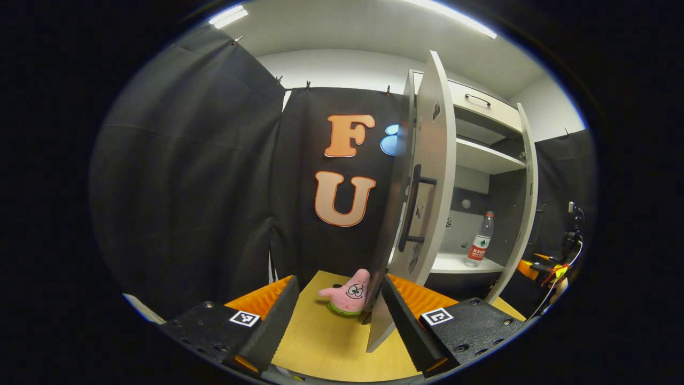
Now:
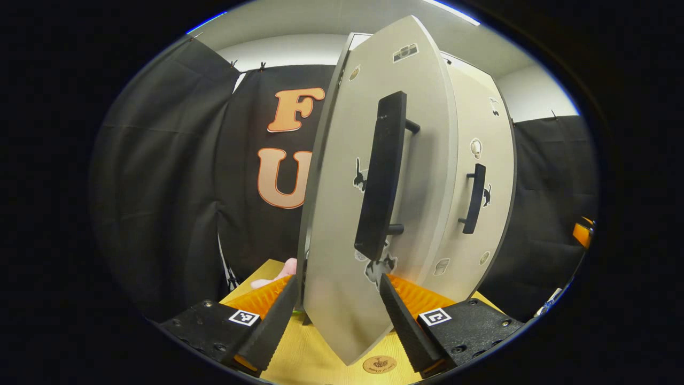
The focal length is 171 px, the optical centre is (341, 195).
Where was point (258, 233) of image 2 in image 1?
[311, 248]
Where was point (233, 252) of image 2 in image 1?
[283, 264]
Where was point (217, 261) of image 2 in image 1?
[265, 274]
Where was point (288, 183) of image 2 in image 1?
[345, 204]
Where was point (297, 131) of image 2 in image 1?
[353, 158]
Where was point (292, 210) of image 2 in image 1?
[348, 228]
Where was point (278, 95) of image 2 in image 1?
[330, 119]
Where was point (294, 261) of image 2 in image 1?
[364, 271]
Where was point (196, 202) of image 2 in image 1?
[252, 218]
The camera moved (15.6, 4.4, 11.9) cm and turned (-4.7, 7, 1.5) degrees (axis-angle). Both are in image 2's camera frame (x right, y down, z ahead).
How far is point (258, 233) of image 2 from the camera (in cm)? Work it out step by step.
In image 1: (311, 248)
Lens distortion: too large to triangulate
Depth by eye ≈ 78.9 cm
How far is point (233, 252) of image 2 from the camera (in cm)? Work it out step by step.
In image 1: (283, 264)
Lens distortion: too large to triangulate
Depth by eye ≈ 77.8 cm
